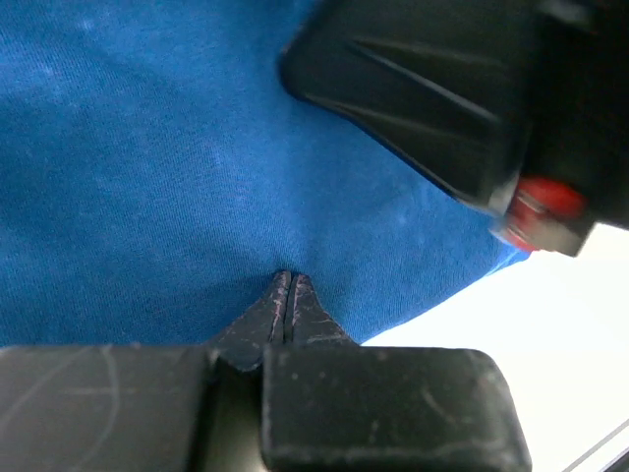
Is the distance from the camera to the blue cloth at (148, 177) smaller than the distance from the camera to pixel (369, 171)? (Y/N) Y
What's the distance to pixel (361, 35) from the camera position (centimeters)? 9.6 cm
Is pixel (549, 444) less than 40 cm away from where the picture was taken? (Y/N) Y
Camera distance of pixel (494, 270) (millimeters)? 172 mm
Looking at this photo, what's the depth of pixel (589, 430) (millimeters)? 308 mm
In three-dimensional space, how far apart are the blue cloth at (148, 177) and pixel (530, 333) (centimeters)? 23.7 cm
